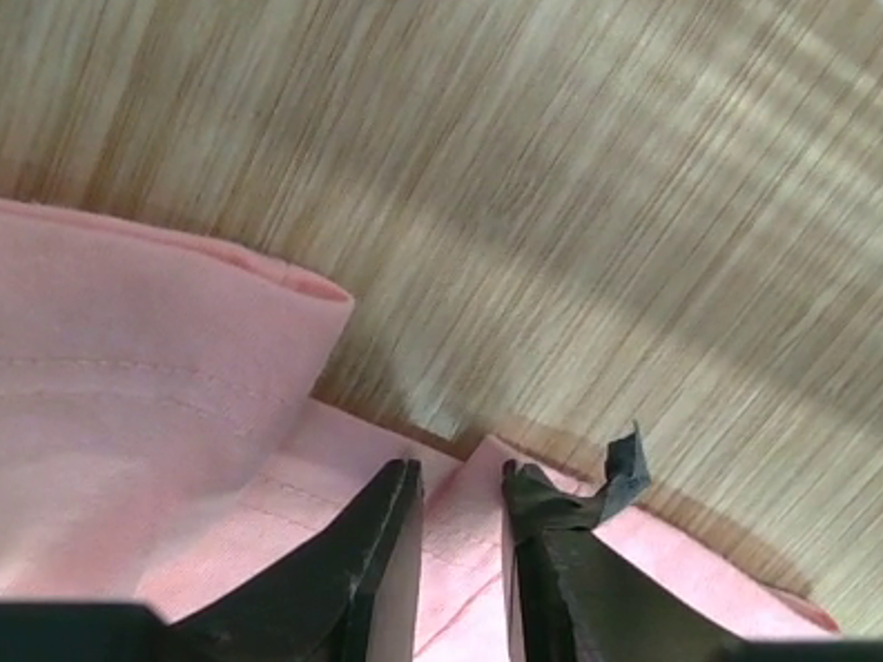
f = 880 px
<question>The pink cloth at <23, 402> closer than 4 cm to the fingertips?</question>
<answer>No.</answer>
